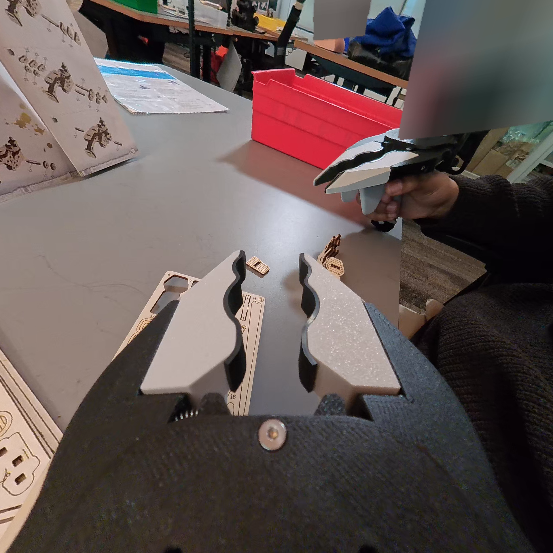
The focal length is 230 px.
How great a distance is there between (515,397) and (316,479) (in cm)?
20.8

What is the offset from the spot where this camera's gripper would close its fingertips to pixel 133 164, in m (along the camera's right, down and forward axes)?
(-0.192, -0.135, 0.159)

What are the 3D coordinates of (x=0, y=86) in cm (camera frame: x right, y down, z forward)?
(-23.9, -16.5, 20.1)

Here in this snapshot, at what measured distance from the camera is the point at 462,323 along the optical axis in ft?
0.744

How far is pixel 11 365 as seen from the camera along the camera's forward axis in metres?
0.138

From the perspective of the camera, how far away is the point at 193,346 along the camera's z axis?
0.244 feet

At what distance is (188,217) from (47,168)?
0.147 metres

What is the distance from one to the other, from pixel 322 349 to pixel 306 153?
44.9 cm

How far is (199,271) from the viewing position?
222 mm

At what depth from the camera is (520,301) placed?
23.9 cm

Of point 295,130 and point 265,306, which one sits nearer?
point 265,306

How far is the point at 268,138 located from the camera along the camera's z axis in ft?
1.473

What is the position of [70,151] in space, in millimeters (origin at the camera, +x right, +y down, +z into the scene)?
(-223, -136, 252)

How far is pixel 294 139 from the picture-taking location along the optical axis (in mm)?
430

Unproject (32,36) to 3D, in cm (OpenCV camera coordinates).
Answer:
(-22.5, -22.2, 21.4)

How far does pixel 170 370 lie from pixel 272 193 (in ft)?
1.050

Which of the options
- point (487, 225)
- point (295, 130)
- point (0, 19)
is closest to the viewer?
point (0, 19)

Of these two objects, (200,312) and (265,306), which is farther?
(265,306)

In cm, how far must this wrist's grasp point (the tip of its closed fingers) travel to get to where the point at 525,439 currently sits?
20.3

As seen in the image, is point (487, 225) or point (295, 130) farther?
point (295, 130)

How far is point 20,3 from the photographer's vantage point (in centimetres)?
20.6

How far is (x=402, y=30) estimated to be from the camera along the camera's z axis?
1.155m

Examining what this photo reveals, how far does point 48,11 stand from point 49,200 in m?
0.178

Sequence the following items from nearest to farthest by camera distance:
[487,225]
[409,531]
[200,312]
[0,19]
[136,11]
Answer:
[409,531], [200,312], [0,19], [487,225], [136,11]

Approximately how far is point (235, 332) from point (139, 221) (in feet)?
0.738

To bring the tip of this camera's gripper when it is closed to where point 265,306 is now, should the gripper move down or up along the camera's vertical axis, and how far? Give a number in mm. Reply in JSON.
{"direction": "down", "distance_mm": 42}

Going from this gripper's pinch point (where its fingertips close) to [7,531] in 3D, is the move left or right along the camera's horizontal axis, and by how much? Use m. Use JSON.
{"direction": "left", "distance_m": 0.109}
